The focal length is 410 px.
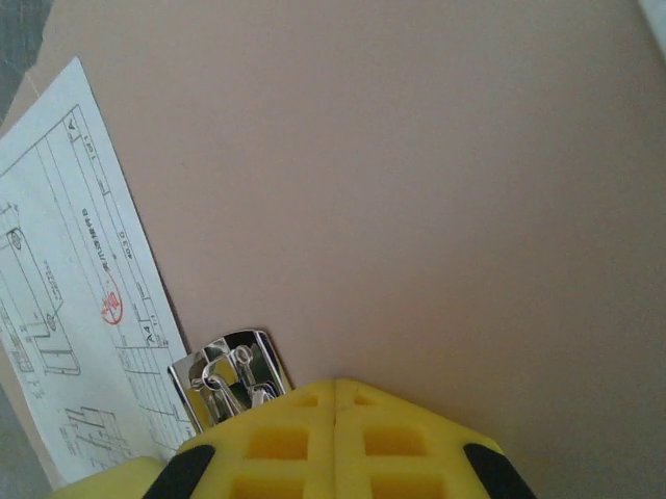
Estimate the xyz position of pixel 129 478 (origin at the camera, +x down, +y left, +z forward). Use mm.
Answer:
(84, 75, 145)

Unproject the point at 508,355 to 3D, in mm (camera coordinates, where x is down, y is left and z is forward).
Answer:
(18, -29, 68)

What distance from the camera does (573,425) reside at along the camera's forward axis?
65 millimetres

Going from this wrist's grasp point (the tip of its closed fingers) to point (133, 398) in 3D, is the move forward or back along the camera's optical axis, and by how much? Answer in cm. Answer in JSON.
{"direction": "forward", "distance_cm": 6.5}

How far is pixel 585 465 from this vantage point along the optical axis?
0.066 metres

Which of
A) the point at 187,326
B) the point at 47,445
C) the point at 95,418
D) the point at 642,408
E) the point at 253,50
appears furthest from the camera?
the point at 47,445

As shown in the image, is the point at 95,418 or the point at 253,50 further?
the point at 95,418

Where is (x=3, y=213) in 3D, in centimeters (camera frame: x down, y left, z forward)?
(-1.5, 15.2, 18.4)

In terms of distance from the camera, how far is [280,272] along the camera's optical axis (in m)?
0.092

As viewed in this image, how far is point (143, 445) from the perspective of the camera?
0.166 m

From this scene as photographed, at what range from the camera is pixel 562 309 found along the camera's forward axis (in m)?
0.062

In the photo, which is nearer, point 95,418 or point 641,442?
point 641,442

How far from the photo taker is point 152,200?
0.114 metres

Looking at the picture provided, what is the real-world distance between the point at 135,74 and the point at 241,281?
6.0cm

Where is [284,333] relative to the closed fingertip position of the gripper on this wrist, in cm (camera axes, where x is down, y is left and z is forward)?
(-1.4, 1.3, 0.4)

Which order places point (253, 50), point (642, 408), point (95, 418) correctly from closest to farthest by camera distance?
point (642, 408) → point (253, 50) → point (95, 418)

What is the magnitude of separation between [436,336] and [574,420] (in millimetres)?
25

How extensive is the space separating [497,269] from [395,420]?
32mm

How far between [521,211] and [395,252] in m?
0.022

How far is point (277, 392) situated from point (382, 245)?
0.176ft

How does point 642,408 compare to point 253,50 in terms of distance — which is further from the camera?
point 253,50

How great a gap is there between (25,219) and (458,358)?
186 mm

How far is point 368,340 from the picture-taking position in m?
0.083

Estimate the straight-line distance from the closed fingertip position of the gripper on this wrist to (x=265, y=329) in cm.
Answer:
2.5

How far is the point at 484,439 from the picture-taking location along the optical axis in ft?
0.214

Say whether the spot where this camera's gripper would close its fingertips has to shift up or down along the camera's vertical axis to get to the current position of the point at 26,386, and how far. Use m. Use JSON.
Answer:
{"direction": "down", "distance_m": 0.051}

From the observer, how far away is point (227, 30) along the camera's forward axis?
0.273 ft
